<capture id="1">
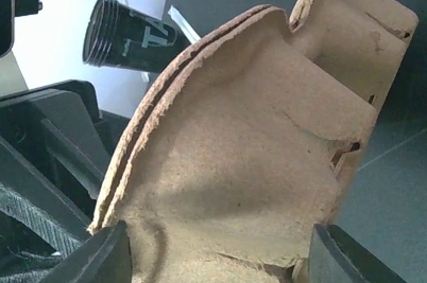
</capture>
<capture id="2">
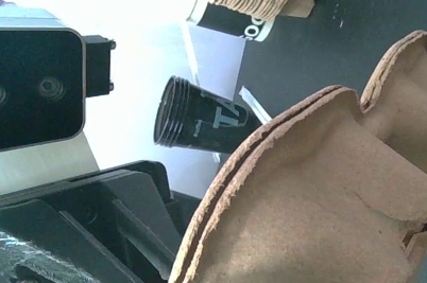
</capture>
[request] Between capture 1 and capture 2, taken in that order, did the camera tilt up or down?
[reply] up
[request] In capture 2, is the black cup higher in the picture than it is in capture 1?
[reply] no
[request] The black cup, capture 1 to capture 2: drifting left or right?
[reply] right
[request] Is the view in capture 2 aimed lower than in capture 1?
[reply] no
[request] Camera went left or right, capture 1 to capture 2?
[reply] left
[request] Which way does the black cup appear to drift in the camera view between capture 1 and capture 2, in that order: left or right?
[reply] right
